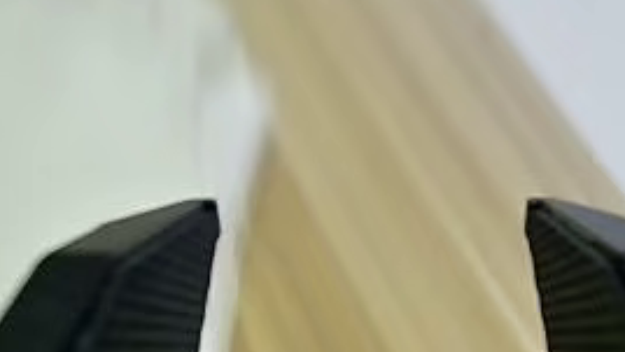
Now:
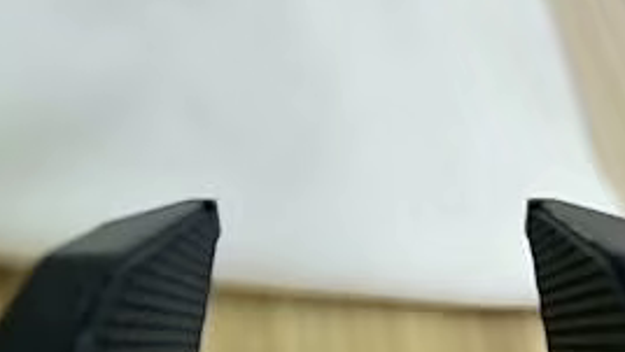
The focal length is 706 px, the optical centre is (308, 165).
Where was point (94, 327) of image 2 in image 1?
on the gripper
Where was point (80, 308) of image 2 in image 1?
on the gripper
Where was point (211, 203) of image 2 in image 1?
on the gripper
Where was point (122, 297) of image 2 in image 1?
on the gripper
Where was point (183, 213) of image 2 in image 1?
on the gripper
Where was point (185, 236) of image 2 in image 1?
on the gripper
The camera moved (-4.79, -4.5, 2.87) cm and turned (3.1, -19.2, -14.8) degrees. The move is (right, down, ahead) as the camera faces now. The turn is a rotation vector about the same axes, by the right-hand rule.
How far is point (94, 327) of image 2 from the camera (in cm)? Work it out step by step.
In image 1: it moves with the camera, so can't triangulate
Estimated depth ~ 6.5 cm
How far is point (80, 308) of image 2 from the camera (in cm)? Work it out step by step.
In image 1: it moves with the camera, so can't triangulate
Estimated depth ~ 6.6 cm
